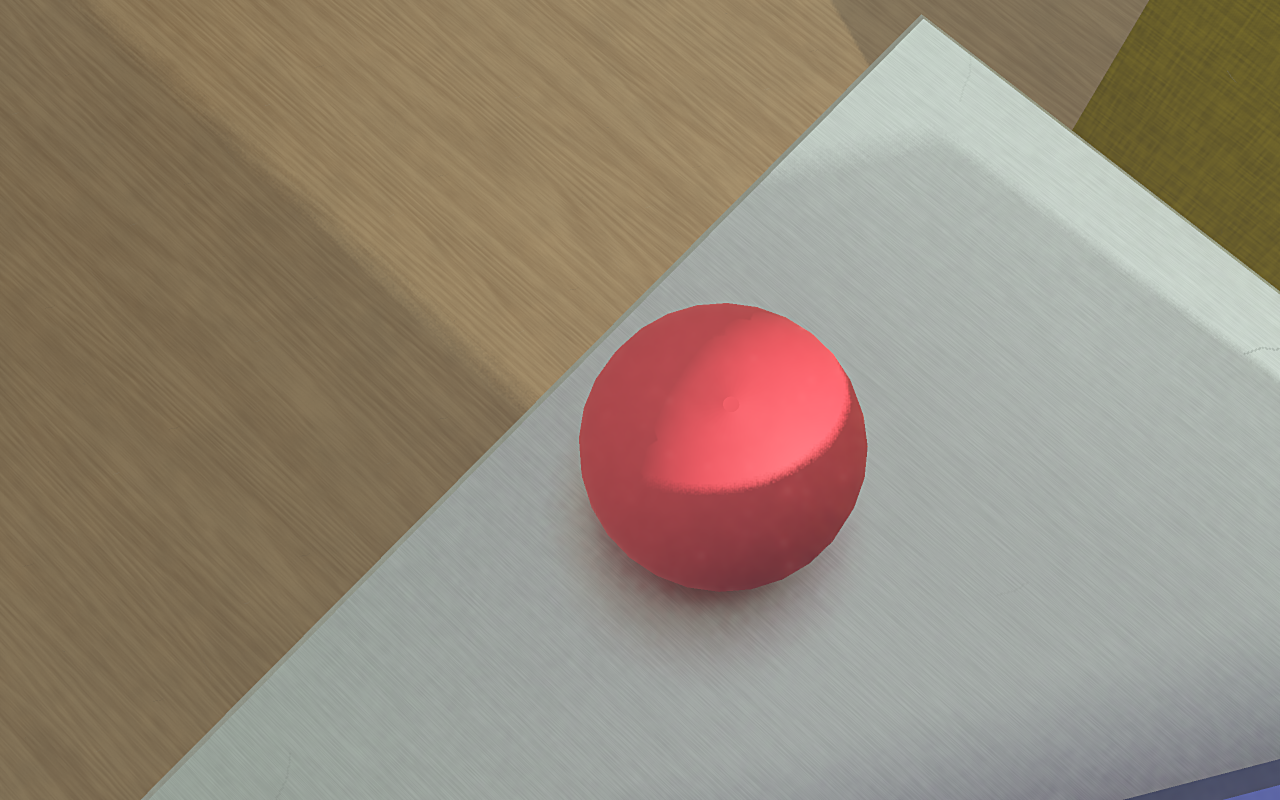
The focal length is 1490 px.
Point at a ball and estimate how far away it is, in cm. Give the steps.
Location: (723, 447)
Opposite edges: (643, 566), (801, 328)
Apparent span = √((801 - 643)² + (566 - 328)²) = 286 px
Physical span ≈ 6.7 cm
Distance from the camera = focal length · physical span / apparent span = 1490 · 6.7 / 286 = 34.9 cm
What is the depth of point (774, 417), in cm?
33.0
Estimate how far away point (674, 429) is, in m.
0.330
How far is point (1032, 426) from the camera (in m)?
0.401
